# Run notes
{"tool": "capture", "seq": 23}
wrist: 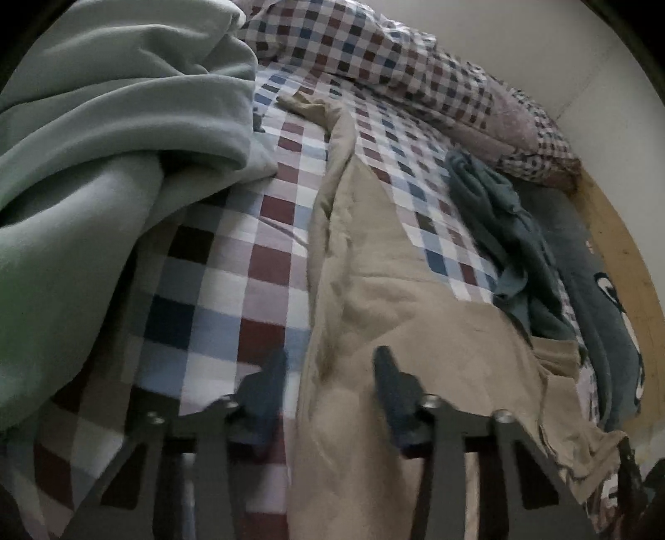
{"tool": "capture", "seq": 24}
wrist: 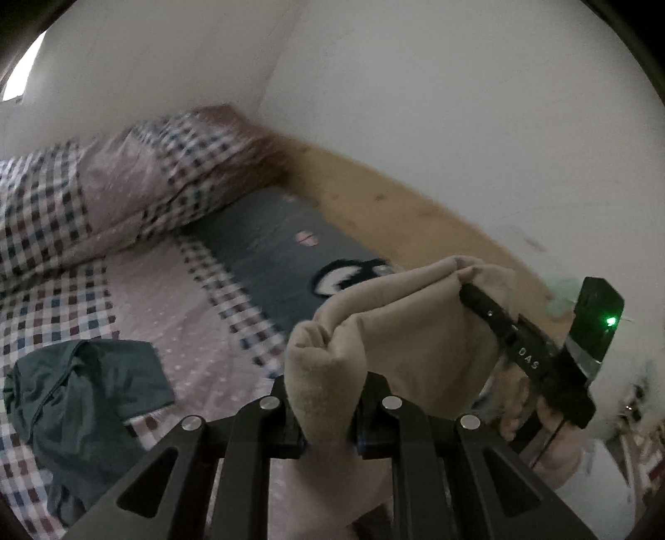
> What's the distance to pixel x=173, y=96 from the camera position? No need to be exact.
Approx. 68cm.
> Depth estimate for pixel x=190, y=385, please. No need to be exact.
Approx. 38cm.
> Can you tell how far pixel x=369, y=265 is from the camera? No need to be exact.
Approx. 62cm.
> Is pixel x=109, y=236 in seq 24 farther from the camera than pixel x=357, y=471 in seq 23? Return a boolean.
True
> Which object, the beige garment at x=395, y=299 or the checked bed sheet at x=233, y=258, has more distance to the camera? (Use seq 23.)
The beige garment.
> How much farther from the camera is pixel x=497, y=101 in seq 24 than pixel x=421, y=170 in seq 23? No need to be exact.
13cm.
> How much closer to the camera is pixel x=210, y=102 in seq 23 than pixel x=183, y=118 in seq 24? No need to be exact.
53cm.
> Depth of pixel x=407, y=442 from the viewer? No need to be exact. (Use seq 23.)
Approx. 7cm.
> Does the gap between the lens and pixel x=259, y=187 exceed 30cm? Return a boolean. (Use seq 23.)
False
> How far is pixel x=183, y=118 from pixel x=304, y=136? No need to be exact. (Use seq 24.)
Approx. 47cm.
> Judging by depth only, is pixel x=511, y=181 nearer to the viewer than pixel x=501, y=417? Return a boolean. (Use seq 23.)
False
